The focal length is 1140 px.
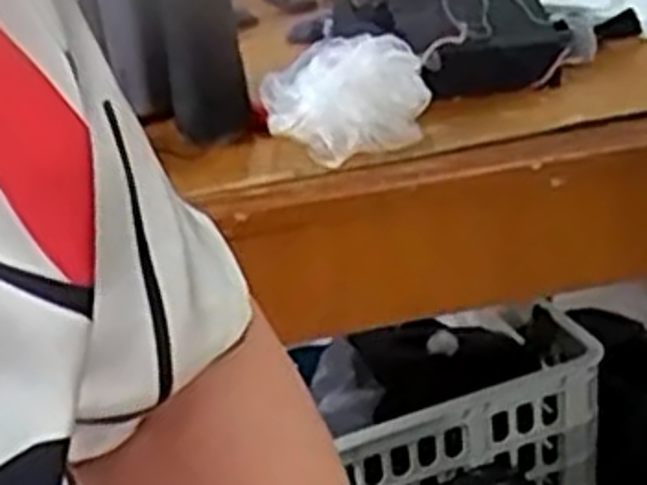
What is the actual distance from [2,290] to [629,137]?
0.518m

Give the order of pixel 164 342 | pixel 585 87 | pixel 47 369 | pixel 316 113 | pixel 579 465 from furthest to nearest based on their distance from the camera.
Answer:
1. pixel 579 465
2. pixel 585 87
3. pixel 316 113
4. pixel 164 342
5. pixel 47 369

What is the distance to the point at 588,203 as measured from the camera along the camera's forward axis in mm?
686

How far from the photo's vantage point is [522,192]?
2.264 feet

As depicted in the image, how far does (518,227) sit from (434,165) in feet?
0.236

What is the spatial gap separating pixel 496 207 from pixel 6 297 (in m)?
0.492

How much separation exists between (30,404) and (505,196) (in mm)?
486

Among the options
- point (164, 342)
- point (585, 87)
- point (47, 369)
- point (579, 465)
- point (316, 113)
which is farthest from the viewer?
point (579, 465)

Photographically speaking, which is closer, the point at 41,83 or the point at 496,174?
the point at 41,83

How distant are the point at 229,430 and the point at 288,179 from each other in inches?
12.74

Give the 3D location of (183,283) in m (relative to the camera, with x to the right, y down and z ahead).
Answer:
(-0.043, 0.012, 0.351)

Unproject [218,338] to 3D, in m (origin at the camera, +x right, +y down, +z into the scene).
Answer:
(-0.034, 0.031, 0.372)

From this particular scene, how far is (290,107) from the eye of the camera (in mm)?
686

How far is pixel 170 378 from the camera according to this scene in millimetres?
353

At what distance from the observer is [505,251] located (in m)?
0.714

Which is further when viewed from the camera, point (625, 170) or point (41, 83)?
point (625, 170)

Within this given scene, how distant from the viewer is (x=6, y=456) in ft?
0.776

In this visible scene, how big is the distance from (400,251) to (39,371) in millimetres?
493

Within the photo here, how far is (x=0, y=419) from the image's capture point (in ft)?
0.774

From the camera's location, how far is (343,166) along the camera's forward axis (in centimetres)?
67.5

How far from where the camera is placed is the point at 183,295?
351mm

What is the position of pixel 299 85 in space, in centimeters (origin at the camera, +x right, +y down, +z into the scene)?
(-1.4, -9.4, 68.3)

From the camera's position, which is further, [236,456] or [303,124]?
[303,124]
